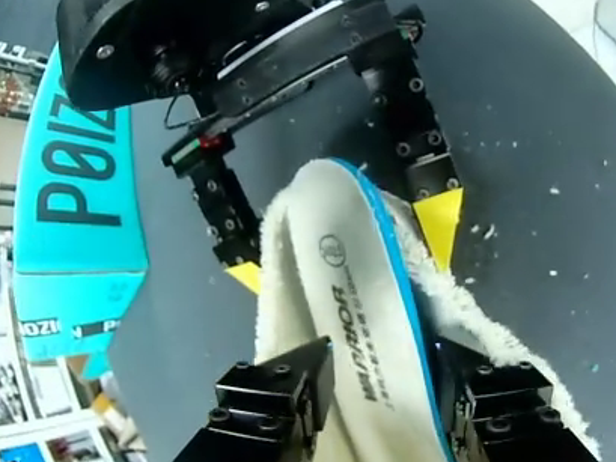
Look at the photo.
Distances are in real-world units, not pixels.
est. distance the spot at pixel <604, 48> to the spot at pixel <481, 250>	917 mm
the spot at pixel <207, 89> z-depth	120 mm
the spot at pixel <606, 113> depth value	92 mm
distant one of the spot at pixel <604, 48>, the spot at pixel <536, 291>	the spot at pixel <604, 48>
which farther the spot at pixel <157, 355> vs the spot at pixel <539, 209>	the spot at pixel <157, 355>
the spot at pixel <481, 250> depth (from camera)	129 mm
